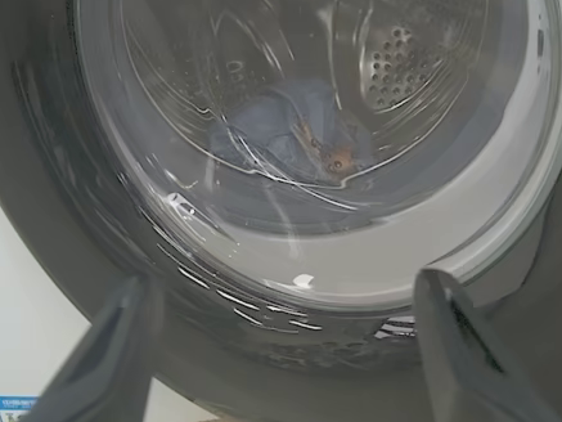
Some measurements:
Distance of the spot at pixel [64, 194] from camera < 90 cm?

Yep

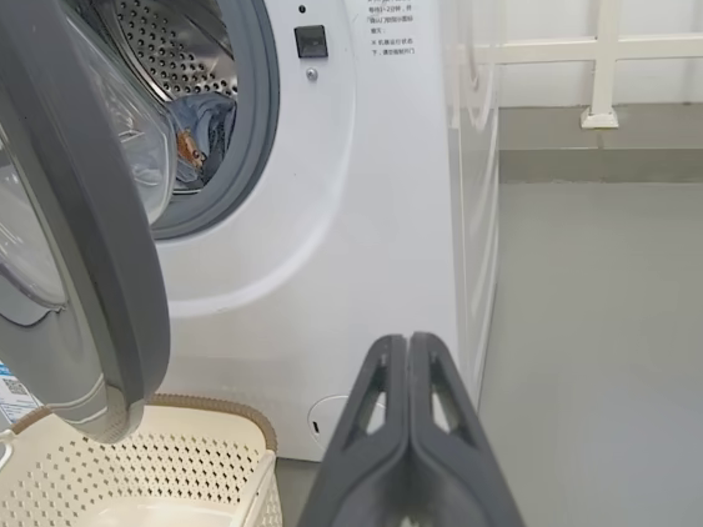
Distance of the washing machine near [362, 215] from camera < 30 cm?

Nope

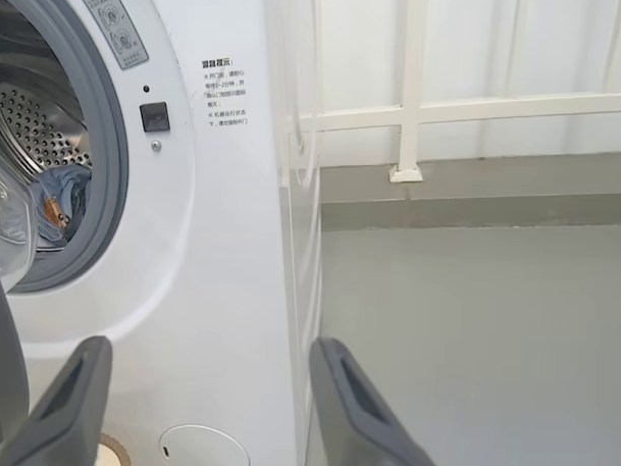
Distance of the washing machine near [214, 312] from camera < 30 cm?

Nope

